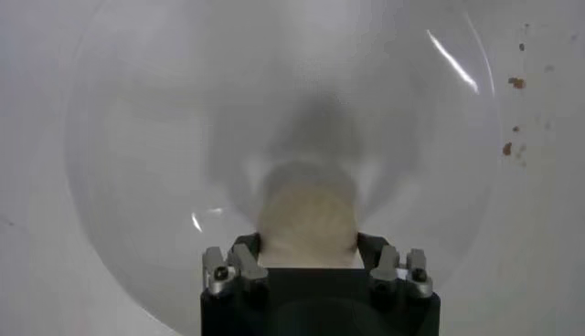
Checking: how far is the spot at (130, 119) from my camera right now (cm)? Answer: 21.9
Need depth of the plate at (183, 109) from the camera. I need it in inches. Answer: 8.9
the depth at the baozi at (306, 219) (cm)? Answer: 23.7
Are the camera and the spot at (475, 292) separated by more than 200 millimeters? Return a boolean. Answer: true
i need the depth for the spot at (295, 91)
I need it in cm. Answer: 23.3
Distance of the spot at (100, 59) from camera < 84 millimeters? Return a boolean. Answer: false
